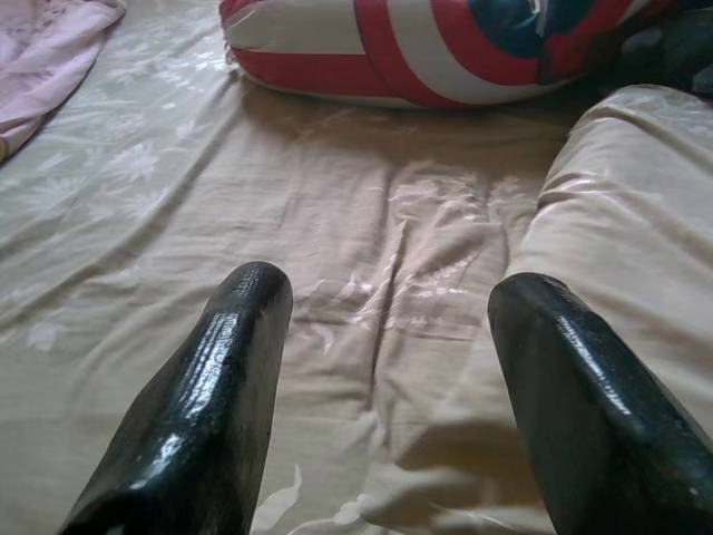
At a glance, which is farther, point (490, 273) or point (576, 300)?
point (490, 273)

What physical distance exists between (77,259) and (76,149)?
242 millimetres

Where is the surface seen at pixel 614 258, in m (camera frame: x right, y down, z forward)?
(0.221, -0.008, 0.380)

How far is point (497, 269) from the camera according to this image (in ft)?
1.711

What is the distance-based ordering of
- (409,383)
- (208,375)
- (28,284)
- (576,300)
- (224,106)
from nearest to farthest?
1. (208,375)
2. (576,300)
3. (409,383)
4. (28,284)
5. (224,106)

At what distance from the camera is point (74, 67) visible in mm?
795

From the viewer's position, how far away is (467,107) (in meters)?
0.711

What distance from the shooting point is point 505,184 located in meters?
0.625

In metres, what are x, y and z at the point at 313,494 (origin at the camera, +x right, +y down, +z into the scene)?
(-0.033, 0.178, 0.350)

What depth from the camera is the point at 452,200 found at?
600 mm

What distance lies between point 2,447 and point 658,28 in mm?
876

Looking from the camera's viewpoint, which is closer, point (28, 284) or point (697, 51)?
point (28, 284)

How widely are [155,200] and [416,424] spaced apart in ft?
1.428

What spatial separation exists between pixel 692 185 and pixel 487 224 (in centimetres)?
21.5

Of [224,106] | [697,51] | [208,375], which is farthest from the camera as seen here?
[224,106]

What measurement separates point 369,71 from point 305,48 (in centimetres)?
10.1

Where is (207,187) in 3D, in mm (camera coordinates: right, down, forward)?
(-202, -108, 609)

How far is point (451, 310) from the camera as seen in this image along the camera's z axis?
473mm

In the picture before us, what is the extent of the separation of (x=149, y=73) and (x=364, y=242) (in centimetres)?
58.8

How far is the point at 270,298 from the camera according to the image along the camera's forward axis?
0.283 feet

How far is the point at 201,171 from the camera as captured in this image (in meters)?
0.633

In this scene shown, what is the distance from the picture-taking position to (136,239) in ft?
1.771

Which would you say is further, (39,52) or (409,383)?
(39,52)
